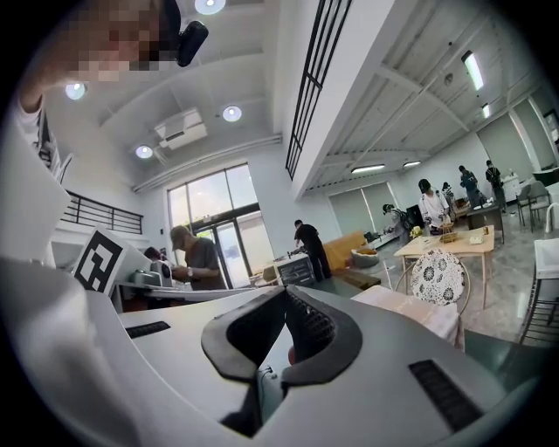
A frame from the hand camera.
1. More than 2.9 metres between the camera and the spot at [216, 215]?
Yes
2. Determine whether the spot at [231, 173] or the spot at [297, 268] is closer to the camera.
spot at [297, 268]
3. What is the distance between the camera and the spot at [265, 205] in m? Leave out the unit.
4.18
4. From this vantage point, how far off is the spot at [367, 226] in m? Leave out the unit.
4.50
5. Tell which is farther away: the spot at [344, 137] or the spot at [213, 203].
spot at [213, 203]
